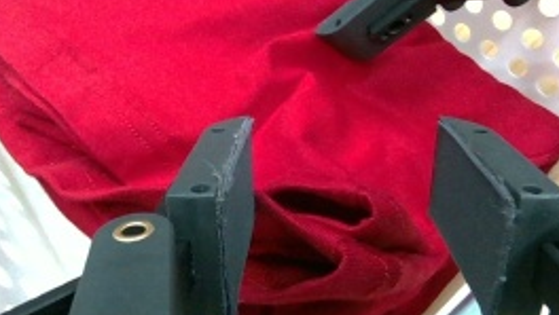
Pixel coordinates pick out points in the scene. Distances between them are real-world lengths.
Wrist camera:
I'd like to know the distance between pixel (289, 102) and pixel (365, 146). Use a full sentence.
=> Pixel (365, 146) lies at a distance from pixel (289, 102) of about 1.4 inches.
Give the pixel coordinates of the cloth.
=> (176, 34)
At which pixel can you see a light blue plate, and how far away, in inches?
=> I don't see any light blue plate in this image.
